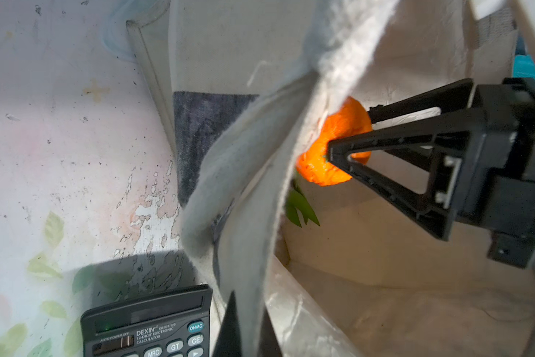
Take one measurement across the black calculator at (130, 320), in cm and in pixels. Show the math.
Real size ~ 12.1 cm
Endpoints: (80, 320), (208, 320)
Apparent size = 208 - 80 = 128 px
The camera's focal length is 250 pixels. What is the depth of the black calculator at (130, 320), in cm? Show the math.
Depth = focal length * real size / apparent size = 250 * 12.1 / 128 = 23.6 cm
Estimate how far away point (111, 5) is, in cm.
26.6
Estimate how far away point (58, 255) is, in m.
0.240
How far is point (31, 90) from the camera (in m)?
0.235
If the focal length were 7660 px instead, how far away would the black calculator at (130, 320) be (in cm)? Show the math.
Depth = focal length * real size / apparent size = 7660 * 12.1 / 128 = 724.1 cm
